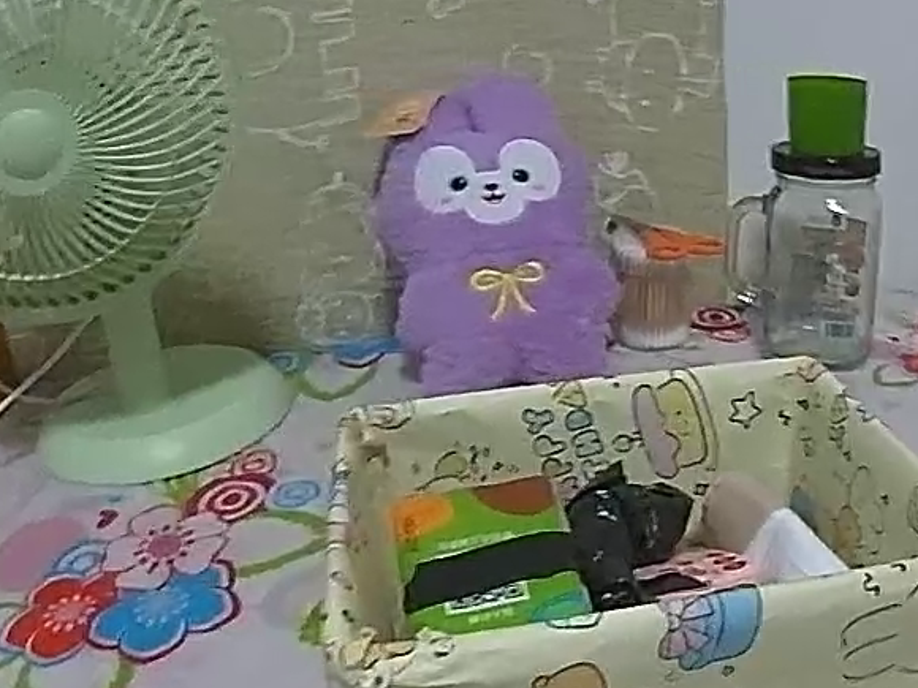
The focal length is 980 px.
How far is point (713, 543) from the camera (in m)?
0.38
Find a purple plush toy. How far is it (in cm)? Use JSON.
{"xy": [486, 203], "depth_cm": 59.0}
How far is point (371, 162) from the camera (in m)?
0.67
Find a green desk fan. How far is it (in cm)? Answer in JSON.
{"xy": [37, 124], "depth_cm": 40.2}
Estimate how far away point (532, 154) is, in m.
0.61
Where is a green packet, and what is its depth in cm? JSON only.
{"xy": [477, 552], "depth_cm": 29.3}
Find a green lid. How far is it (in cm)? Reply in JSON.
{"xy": [828, 109], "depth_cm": 55.8}
